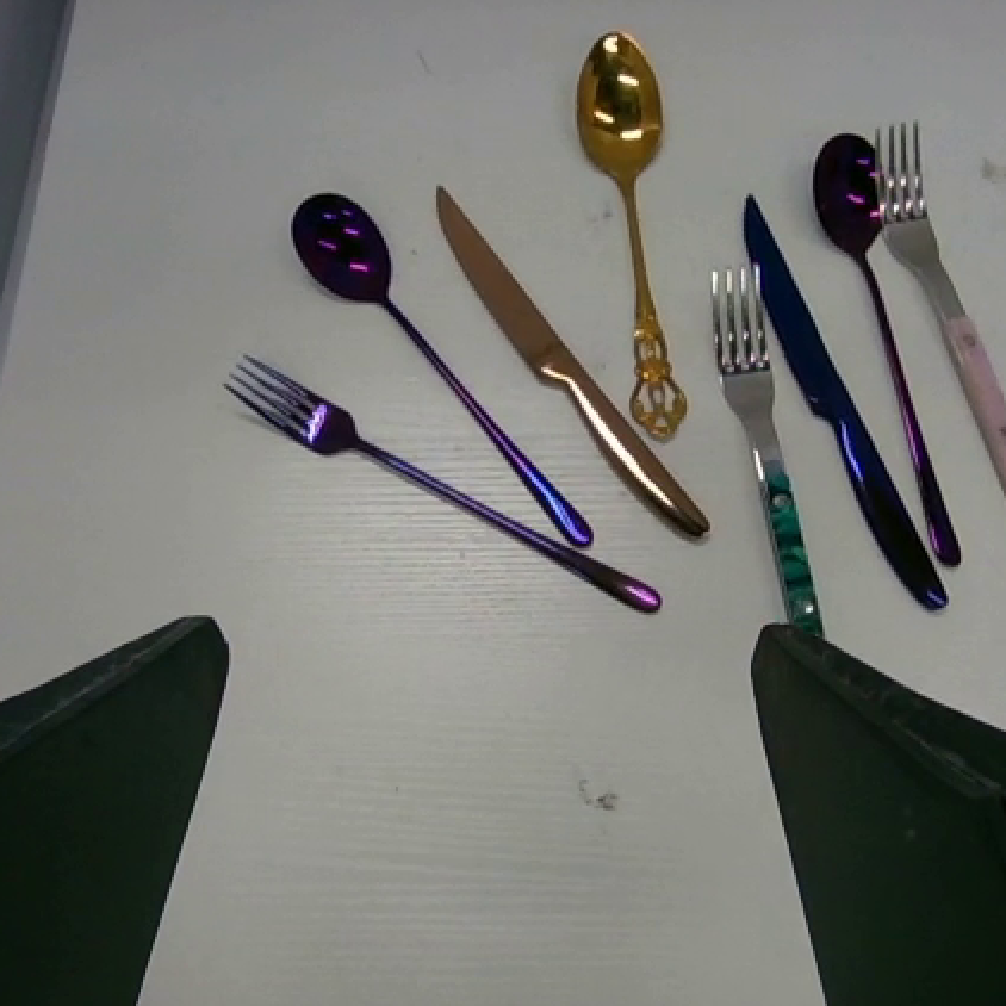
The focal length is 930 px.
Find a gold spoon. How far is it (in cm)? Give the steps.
Position in the image: (618, 113)
Edge pixels: (612, 32), (645, 429)
Size in the image = √((645 - 612)² + (429 - 32)²) = 398 px
Real size ≈ 19.5 cm
Distance = focal length · real size / size in the image = 930 · 19.5 / 398 = 45.6 cm
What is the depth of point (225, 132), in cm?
47.2
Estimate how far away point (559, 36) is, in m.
0.48
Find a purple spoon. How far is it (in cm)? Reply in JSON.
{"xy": [344, 251], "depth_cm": 42.8}
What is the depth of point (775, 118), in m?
0.46
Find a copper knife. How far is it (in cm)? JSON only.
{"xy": [501, 294], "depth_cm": 43.8}
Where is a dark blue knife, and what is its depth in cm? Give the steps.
Position in the image: (804, 351)
Edge pixels: (744, 225), (931, 609)
Size in the image = √((931 - 744)² + (609 - 225)²) = 427 px
Real size ≈ 19.8 cm
Distance = focal length · real size / size in the image = 930 · 19.8 / 427 = 43.1 cm
